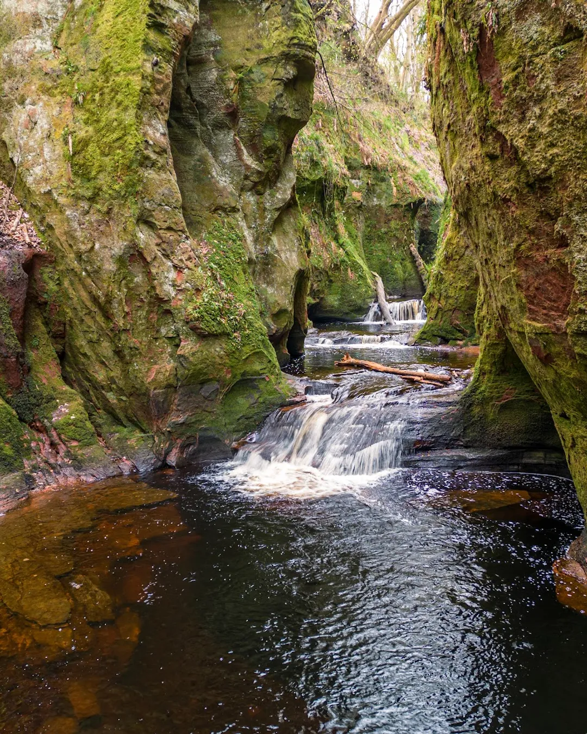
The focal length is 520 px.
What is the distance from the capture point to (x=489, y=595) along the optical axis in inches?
161

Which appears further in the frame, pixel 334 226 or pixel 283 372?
pixel 334 226

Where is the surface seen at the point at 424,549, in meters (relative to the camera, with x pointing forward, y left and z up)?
(4.80, -1.21, -1.69)

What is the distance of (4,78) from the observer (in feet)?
23.7

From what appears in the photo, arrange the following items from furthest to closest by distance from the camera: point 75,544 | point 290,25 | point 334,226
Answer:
point 334,226 → point 290,25 → point 75,544

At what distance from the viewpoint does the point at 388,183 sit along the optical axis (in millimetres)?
24422

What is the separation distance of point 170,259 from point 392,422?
12.7 ft

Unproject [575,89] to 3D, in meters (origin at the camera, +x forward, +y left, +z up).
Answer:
(3.35, -1.82, 1.79)

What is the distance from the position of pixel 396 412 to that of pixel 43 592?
5.03 metres

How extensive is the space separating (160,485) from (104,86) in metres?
5.45

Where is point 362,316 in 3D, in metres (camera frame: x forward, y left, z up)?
(20.59, -2.73, 2.02)

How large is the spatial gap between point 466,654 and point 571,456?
6.68 feet

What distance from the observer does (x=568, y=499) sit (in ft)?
19.1

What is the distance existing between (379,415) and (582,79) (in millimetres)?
5046

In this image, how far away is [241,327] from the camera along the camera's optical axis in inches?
312

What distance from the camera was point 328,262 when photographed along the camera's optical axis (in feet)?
64.5

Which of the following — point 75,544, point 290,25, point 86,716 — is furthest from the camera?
point 290,25

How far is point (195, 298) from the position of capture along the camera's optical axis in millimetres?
7359

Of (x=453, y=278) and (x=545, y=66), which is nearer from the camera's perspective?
(x=545, y=66)

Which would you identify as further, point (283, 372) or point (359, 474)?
point (283, 372)

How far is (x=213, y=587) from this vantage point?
4.29m

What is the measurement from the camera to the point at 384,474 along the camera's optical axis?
6.84 m

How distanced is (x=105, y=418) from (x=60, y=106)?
14.4ft
